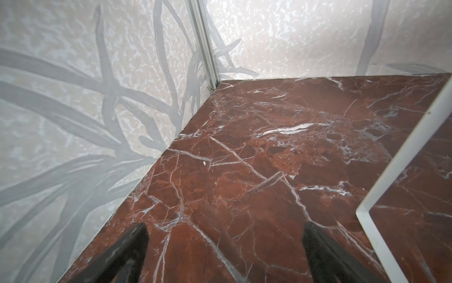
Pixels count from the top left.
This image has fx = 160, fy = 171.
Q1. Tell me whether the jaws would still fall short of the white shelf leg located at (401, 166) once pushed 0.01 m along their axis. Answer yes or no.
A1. Yes.

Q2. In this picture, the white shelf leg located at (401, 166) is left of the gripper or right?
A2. Right.

